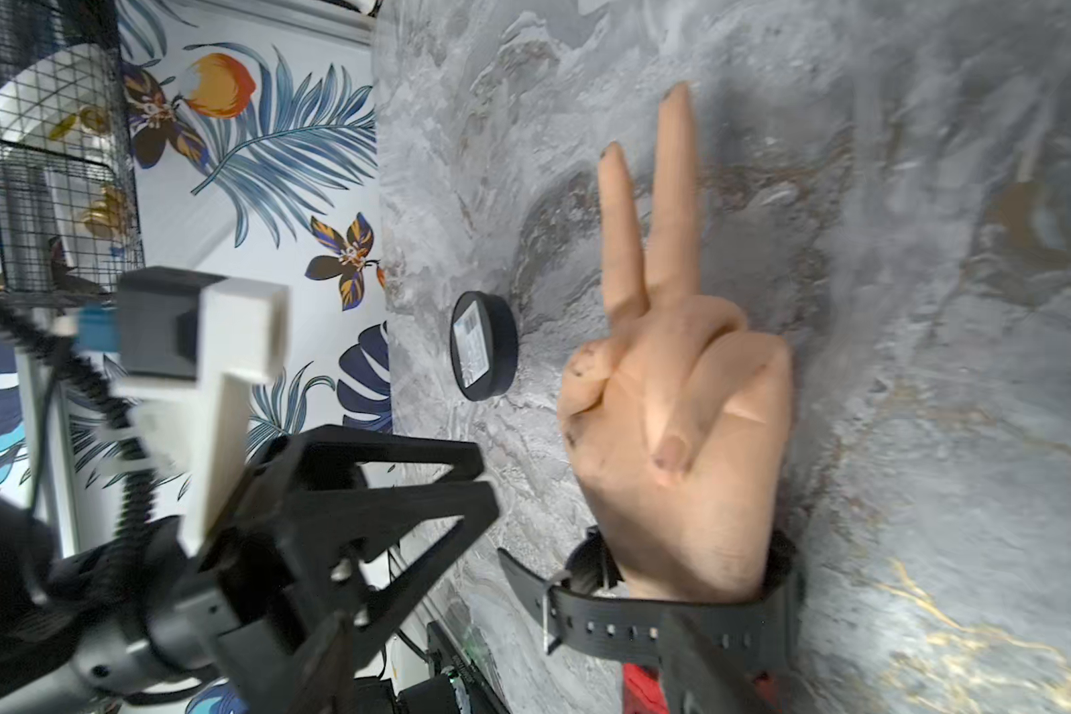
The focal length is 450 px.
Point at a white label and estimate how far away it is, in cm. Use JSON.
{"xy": [469, 338], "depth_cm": 36.0}
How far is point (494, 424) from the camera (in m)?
0.377
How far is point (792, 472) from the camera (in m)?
0.169
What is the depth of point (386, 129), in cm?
57.7
